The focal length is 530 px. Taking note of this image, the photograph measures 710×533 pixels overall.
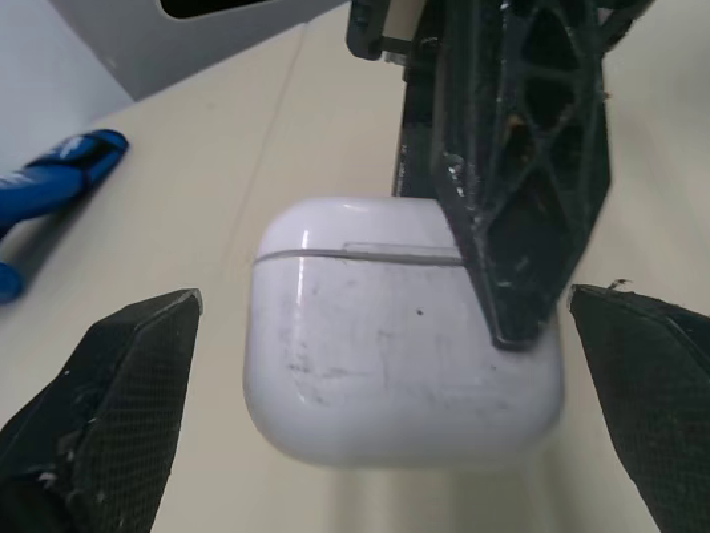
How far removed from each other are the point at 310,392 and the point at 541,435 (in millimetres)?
38

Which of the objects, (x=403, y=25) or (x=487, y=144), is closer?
(x=487, y=144)

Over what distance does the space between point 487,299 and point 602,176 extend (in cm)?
2.6

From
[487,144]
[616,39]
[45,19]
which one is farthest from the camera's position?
[45,19]

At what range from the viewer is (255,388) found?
8.8 centimetres

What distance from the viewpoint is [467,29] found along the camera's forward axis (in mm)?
84

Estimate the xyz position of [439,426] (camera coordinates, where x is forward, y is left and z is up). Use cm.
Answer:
(8.1, -1.3, -2.5)

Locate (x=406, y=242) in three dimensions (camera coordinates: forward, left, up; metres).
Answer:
(0.091, -0.009, 0.004)

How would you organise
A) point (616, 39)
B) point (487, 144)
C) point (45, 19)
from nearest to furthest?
point (487, 144), point (616, 39), point (45, 19)

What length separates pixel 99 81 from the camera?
0.840 meters

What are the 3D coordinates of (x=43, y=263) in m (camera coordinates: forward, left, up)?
(0.548, 0.331, 0.003)

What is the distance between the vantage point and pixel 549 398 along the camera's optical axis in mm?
84

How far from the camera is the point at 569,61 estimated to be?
0.080 m

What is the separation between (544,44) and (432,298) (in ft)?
0.143

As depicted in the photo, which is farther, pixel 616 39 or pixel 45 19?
pixel 45 19

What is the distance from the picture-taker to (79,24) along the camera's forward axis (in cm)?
80.3

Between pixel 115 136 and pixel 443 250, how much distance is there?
25.89 inches

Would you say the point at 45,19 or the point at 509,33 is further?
the point at 45,19

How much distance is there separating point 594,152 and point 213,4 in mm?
108

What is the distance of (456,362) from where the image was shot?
0.272 feet

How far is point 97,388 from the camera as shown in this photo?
2.49 inches

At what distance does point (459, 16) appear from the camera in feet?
0.286
